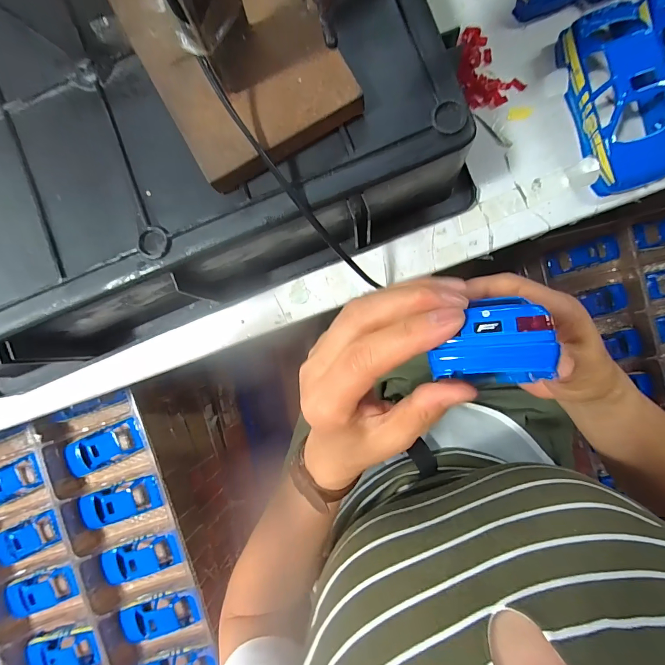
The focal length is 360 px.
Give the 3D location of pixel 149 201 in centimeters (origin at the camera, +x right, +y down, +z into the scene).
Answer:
(-11.4, -8.2, 22.6)

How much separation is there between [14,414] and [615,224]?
0.91m

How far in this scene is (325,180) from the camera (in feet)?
0.71

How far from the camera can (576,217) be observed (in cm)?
29.0

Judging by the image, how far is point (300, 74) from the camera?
0.664ft

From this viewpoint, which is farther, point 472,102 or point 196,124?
point 472,102

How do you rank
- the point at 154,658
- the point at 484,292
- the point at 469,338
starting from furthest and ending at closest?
the point at 154,658, the point at 484,292, the point at 469,338

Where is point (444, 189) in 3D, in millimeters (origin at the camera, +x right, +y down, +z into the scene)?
(89, -114, 286)

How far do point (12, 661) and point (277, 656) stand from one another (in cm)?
53.2

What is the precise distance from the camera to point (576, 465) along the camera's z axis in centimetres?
44.6

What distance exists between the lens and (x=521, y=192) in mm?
293

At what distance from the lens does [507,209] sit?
0.29 metres

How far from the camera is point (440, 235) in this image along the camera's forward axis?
11.75 inches

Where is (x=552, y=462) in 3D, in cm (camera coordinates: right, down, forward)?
(23.9, 14.1, 38.9)

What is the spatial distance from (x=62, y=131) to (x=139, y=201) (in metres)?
0.07

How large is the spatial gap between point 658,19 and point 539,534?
0.37m

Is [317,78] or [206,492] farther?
[206,492]

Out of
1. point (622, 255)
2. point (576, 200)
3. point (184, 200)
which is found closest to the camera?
point (184, 200)

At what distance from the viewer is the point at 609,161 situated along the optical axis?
267 mm

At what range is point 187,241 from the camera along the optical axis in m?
0.22

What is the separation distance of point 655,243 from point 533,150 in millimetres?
528

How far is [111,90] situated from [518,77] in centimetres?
30.4

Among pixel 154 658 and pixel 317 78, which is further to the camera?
pixel 154 658
